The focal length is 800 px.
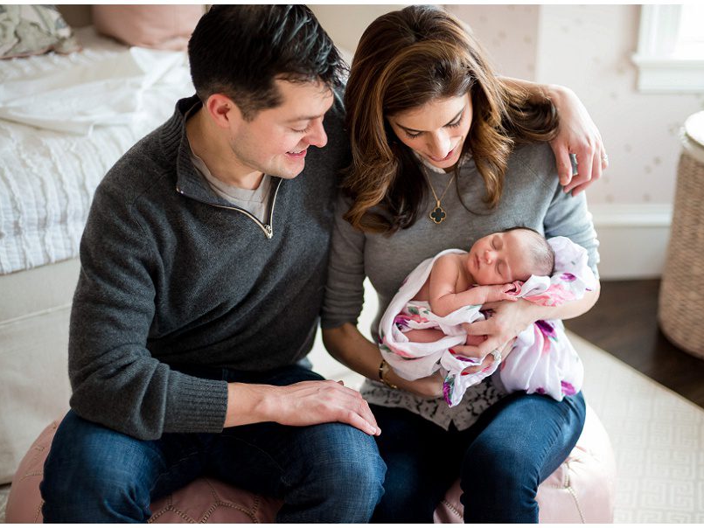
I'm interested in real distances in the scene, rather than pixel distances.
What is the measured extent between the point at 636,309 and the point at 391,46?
5.96ft

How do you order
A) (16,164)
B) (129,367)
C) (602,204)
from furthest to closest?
(602,204)
(16,164)
(129,367)

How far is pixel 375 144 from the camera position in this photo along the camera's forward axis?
1.46m

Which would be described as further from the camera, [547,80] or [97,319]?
[547,80]

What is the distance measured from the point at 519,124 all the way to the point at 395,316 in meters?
0.44

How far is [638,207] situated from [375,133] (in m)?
1.84

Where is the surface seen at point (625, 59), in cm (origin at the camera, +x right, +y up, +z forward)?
(95, 71, 277)

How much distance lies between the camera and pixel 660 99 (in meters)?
2.82

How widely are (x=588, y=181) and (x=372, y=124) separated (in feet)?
1.45

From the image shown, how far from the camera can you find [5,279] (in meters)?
1.93

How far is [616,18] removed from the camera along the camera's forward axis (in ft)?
8.89

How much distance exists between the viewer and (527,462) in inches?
53.7

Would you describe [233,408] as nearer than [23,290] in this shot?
Yes

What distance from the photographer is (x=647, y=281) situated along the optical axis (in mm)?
3021

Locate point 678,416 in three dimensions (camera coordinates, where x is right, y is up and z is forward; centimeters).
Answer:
(94, -44, 229)

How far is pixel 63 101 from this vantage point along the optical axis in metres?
2.18

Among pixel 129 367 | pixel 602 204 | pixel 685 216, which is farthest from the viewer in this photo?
pixel 602 204

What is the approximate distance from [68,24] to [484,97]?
203cm

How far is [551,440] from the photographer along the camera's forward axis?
4.72ft

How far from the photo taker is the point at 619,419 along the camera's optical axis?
230 cm

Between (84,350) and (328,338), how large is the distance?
0.53 metres

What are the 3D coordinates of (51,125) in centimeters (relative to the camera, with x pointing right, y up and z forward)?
(-78, 36, 208)

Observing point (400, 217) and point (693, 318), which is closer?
point (400, 217)
